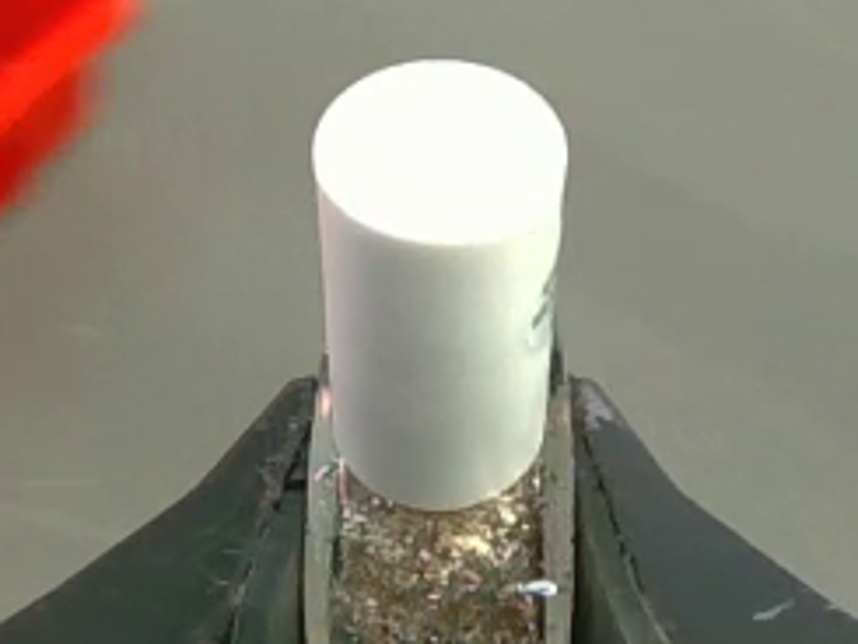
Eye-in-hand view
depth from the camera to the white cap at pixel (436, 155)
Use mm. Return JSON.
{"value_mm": 81}

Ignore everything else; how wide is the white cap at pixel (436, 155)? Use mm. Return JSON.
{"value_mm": 14}

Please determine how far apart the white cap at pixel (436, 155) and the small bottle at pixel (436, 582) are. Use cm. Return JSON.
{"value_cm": 3}

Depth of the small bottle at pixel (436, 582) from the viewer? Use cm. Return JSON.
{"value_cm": 10}

